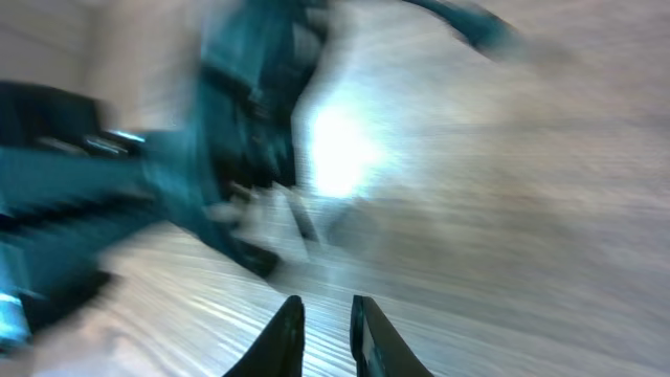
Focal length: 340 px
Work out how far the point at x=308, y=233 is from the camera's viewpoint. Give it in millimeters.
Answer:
About 323 millimeters.
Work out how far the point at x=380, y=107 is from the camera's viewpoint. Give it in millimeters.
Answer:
About 295 millimeters.
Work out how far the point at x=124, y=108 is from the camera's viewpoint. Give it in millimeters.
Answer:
About 589 millimeters.
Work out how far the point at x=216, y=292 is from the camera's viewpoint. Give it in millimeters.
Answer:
About 389 millimeters.
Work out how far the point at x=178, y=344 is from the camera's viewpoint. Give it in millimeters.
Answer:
About 418 millimeters.
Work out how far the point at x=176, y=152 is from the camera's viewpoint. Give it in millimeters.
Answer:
About 124 millimeters.
